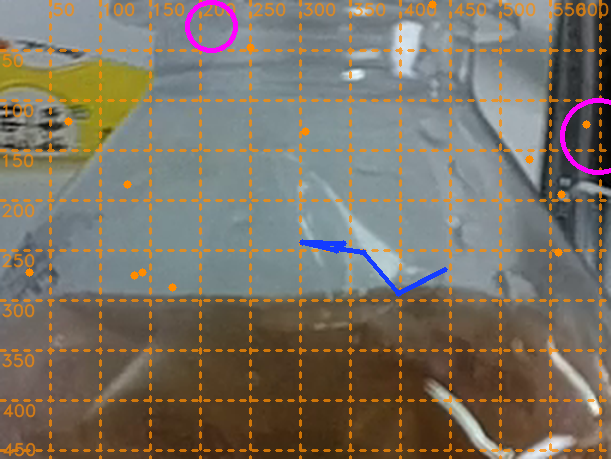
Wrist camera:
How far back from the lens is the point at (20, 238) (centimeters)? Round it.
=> 36
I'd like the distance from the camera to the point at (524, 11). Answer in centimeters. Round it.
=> 53
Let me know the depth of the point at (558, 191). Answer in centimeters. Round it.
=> 42
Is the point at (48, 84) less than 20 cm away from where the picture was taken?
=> no
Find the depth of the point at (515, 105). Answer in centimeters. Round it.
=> 46
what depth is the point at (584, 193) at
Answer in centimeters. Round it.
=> 41
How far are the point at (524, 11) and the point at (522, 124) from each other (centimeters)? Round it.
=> 13
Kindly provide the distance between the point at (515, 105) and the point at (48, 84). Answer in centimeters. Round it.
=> 29
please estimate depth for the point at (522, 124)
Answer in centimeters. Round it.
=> 45
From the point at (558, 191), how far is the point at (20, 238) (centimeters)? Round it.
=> 31
